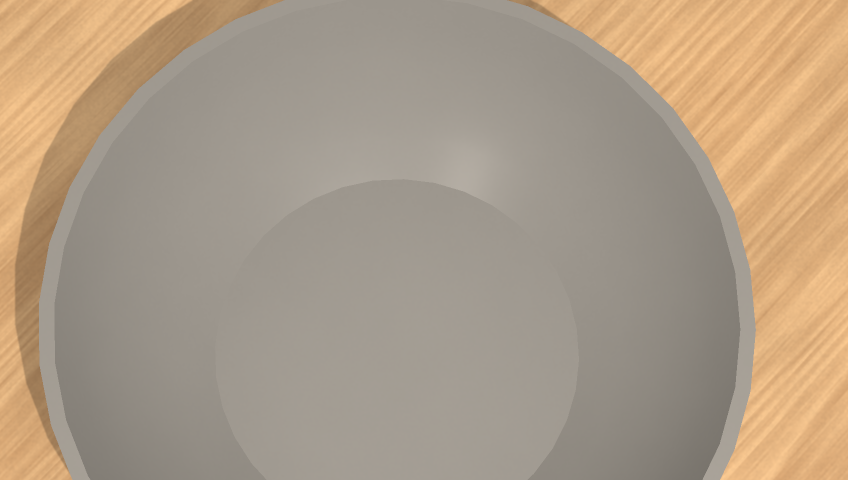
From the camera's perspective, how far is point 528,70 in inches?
19.13

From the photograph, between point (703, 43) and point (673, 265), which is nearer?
point (673, 265)

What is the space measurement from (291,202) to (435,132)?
33 mm

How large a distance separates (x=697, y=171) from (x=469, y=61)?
0.175ft

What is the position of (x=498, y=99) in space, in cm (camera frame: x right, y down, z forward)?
(1.5, -2.9, 49.2)

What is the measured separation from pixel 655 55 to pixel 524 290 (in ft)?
0.20

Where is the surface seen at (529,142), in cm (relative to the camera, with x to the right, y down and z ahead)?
(2.2, -2.0, 49.4)

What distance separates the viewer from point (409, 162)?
500 mm

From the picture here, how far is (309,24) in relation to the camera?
48.1 cm

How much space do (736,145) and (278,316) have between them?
0.10 meters

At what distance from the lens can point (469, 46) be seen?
0.49 metres

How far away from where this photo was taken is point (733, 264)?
1.525 ft

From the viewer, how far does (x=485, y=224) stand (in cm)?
49.9

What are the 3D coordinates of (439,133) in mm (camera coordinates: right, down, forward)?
(3, -22, 498)

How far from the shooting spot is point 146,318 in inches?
18.98

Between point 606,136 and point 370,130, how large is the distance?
0.05m

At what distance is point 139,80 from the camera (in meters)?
0.51

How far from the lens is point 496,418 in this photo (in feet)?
1.60

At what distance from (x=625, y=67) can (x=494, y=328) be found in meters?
0.06
